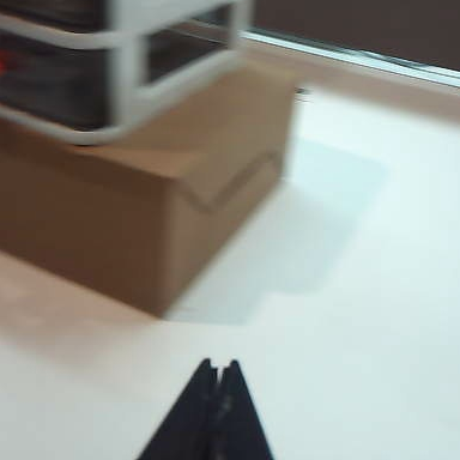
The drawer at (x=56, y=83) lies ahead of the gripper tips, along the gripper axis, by 0.17 m.
